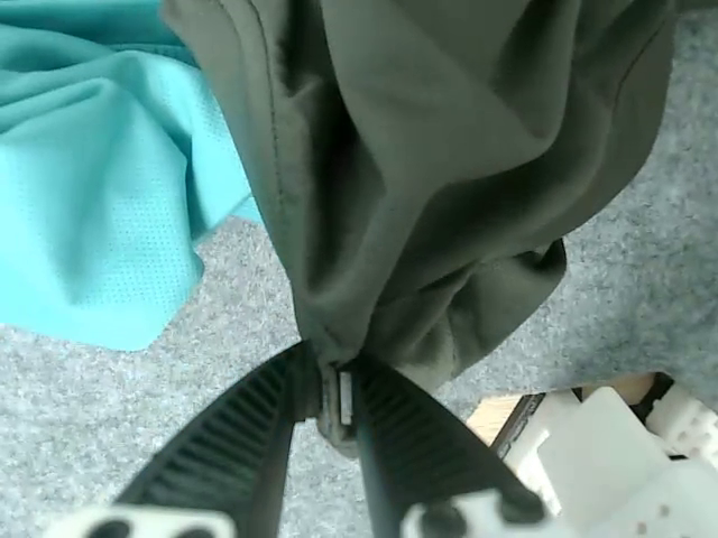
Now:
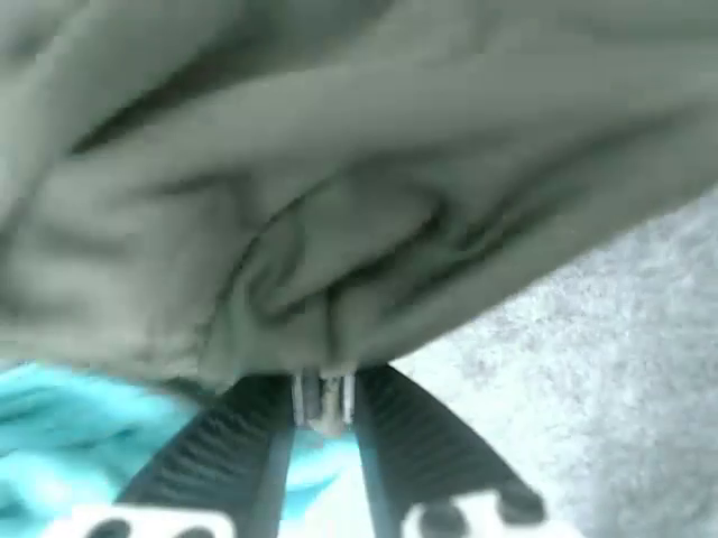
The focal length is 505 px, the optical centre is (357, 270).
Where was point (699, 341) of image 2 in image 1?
out of view
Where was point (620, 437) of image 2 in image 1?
[656, 234]
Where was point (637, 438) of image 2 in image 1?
[669, 239]
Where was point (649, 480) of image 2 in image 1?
[669, 283]
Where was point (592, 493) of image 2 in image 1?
[619, 285]
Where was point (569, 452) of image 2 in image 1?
[610, 238]
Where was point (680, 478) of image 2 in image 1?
[695, 288]
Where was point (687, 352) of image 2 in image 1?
out of view
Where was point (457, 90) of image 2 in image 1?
out of view
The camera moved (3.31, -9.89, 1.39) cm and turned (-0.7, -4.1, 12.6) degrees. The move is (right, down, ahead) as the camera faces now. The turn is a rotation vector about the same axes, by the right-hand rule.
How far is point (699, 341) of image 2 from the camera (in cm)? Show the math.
Same point in image 1: out of view, so can't triangulate
Estimated depth ≈ 16.0 cm
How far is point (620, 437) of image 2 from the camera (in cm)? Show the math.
Same point in image 1: (656, 234)
Lens distortion: small
Without the rotation = (656, 234) rotated by (0.7, 4.1, -12.6) degrees = (691, 154)
Parallax in y = 154 − 437 = -283 px
Pixels from centre = 154 − 270 = -116 px
Depth = (focal length × move down − pixels from centre × move ahead) ÷ parallax = (505 × (-9.89) − (-116) × 1.39) ÷ (-283) = (-4994.45 − (-161.24)) ÷ (-283) = -4833.21 ÷ (-283) = 17.1 cm
